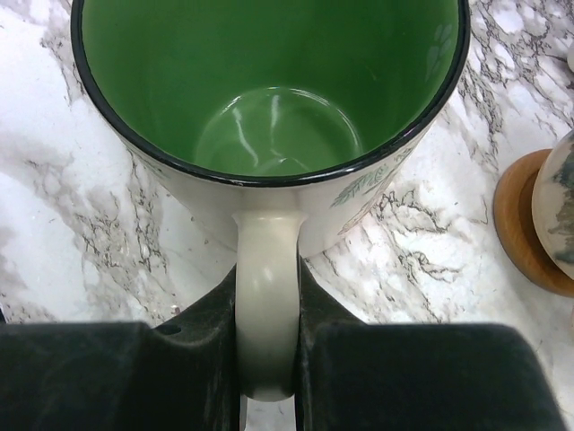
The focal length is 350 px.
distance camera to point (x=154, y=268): 7 inches
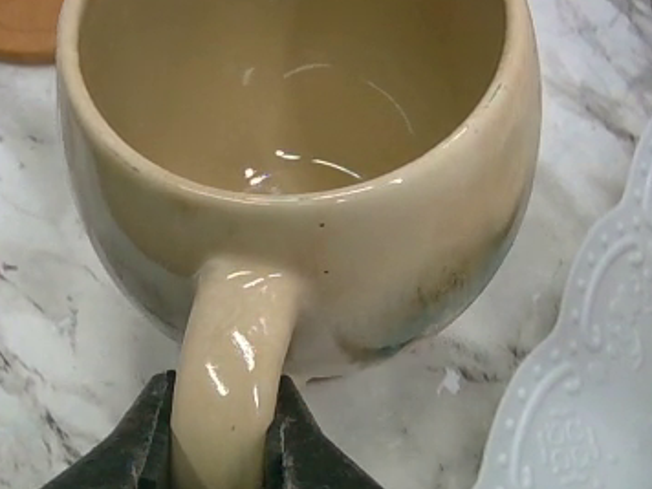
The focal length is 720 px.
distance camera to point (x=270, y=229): 4 inches
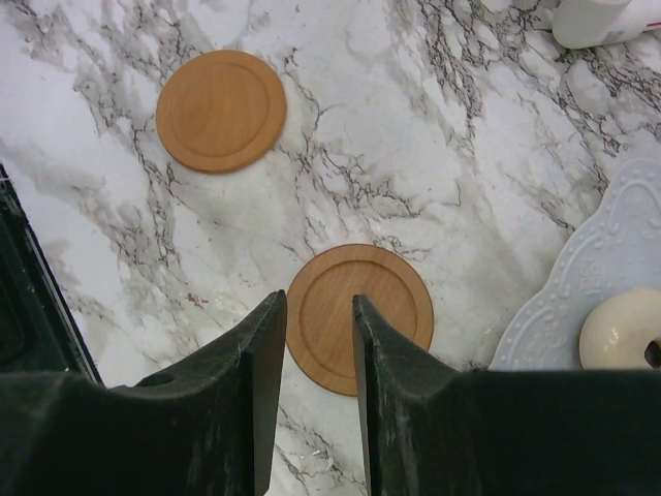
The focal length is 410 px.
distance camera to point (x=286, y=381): 10 inches
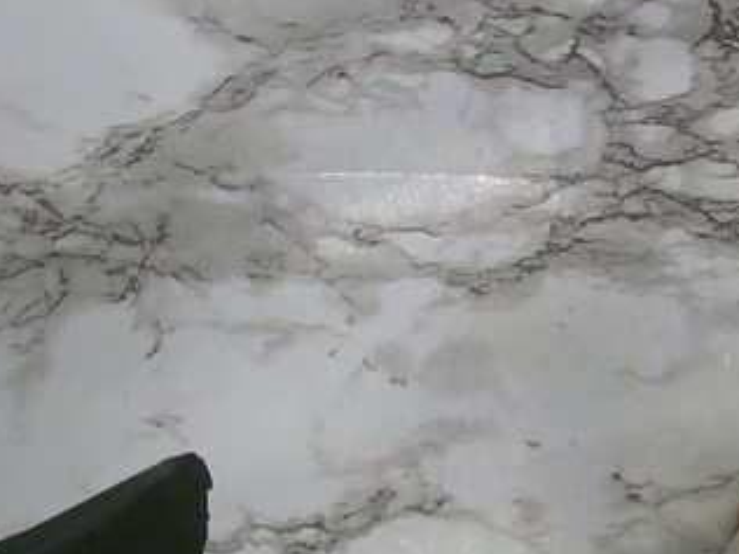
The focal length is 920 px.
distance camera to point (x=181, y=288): 14 inches
